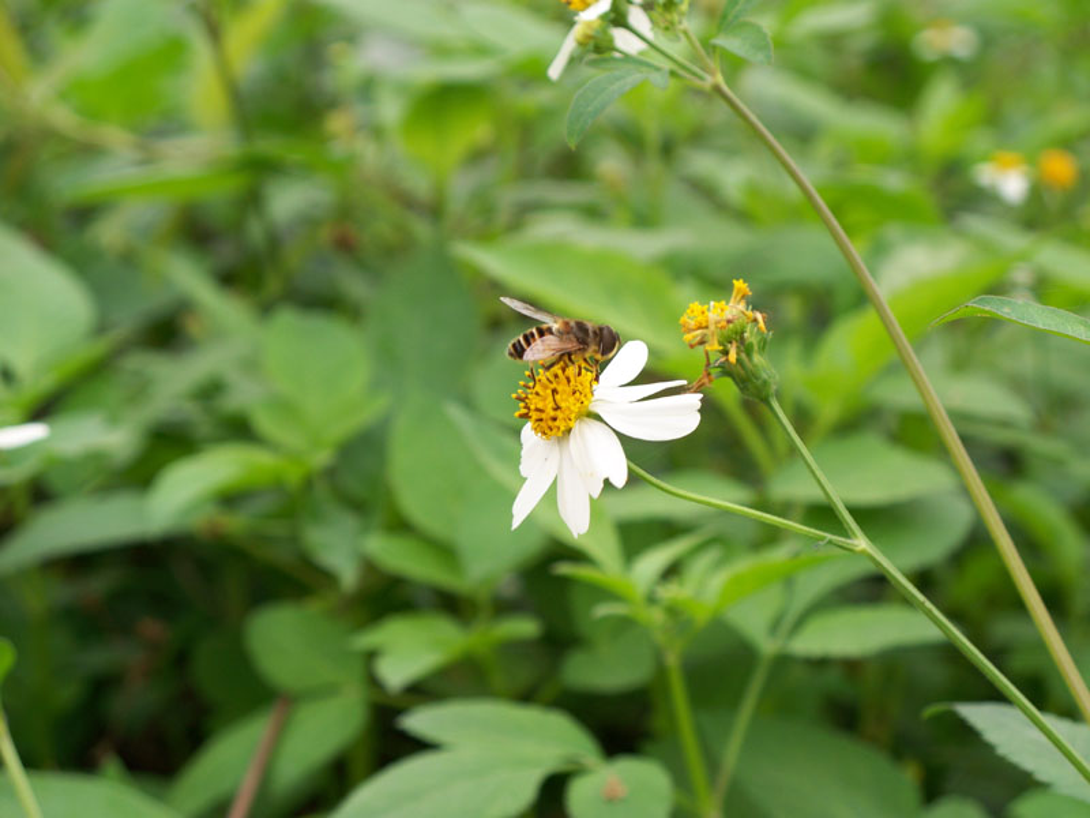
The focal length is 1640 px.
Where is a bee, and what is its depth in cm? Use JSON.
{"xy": [560, 337], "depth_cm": 17.7}
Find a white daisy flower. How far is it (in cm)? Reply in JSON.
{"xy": [589, 436], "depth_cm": 16.9}
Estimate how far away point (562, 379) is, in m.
0.173
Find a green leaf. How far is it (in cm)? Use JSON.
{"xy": [585, 285], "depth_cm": 25.7}
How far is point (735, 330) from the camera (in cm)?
16.7
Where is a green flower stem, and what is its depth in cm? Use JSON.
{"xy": [745, 510], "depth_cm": 15.5}
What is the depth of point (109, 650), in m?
0.301
